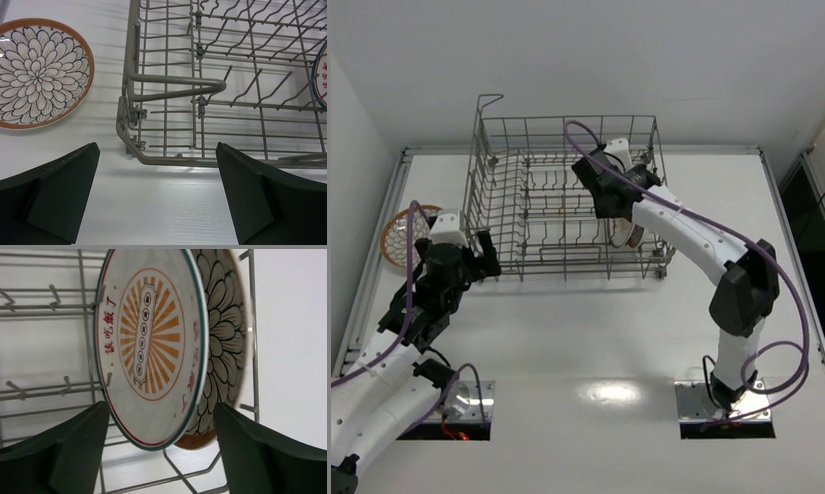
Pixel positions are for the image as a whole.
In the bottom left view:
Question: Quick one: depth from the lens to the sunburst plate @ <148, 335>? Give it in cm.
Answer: 21.9 centimeters

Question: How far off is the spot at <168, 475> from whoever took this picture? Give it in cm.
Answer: 36.8 centimeters

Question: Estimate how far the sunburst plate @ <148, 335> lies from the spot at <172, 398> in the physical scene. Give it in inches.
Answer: 2.5 inches

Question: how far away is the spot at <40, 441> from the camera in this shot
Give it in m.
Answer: 0.084 meters

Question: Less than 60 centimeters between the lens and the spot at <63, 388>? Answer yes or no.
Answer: yes

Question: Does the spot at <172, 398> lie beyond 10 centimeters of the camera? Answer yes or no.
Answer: yes

